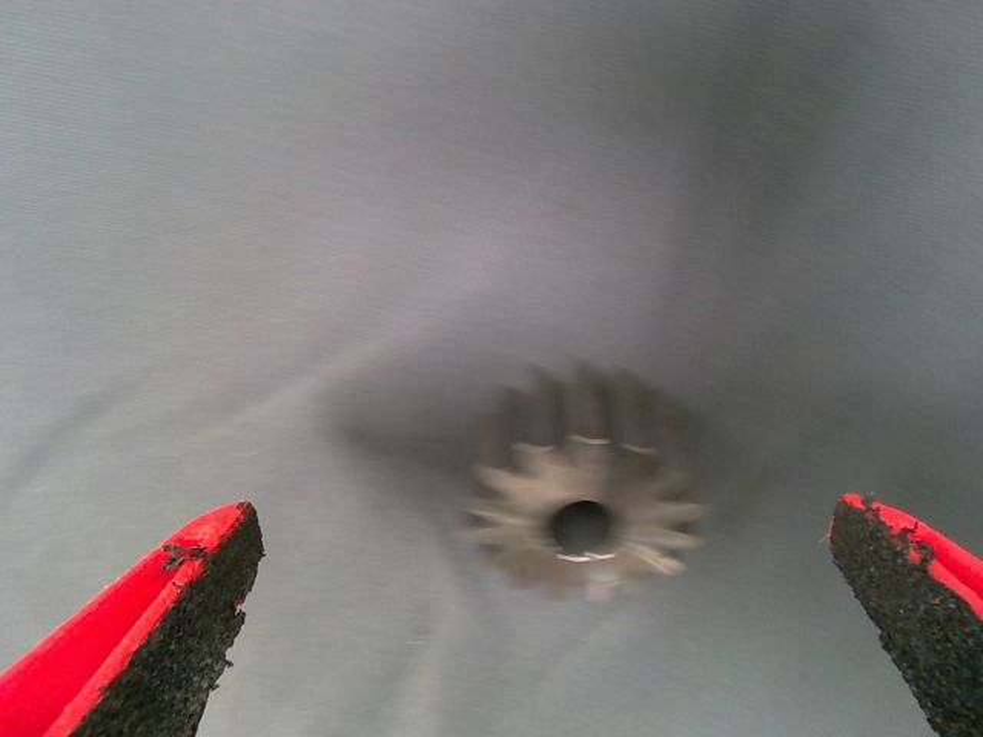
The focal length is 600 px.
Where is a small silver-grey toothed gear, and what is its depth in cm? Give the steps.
Pixel: (585, 510)
Endpoints: (585, 366), (585, 593)
Apparent span = 593 − 366 = 227 px
Physical span ≈ 4.5 cm
Depth = focal length × physical span ÷ apparent span = 600 × 4.5 ÷ 227 = 11.9 cm
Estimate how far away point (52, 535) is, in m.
0.15
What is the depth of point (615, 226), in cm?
10.1
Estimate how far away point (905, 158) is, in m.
0.09
